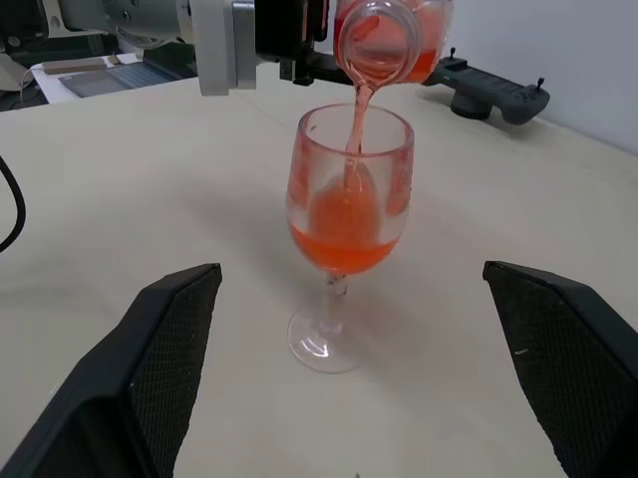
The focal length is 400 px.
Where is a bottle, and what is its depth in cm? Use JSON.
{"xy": [375, 57], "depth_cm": 19.1}
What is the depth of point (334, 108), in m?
0.20
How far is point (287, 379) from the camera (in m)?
0.27
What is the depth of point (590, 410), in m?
0.07
